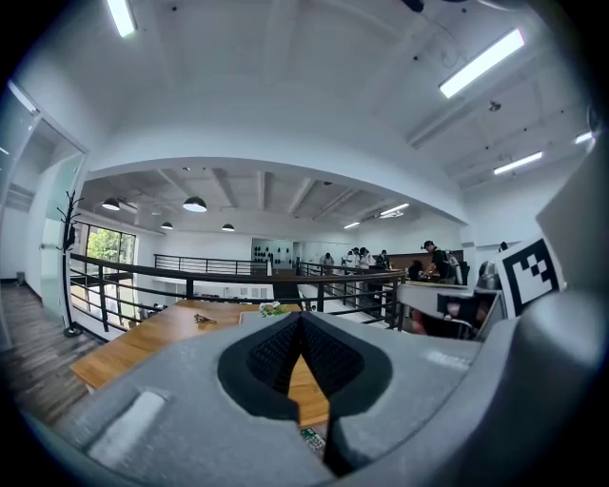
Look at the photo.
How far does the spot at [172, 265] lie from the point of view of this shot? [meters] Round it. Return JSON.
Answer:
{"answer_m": 5.9}
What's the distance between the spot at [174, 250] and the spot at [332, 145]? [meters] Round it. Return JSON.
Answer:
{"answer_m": 8.4}
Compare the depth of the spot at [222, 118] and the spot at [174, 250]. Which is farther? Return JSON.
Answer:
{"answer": "spot at [174, 250]"}
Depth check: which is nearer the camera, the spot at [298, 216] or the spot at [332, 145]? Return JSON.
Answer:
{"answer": "spot at [332, 145]"}
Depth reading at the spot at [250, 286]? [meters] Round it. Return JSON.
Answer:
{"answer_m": 7.4}
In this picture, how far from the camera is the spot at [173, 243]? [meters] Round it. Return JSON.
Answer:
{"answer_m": 6.0}
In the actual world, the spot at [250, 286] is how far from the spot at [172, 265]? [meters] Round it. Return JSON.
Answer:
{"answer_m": 4.3}
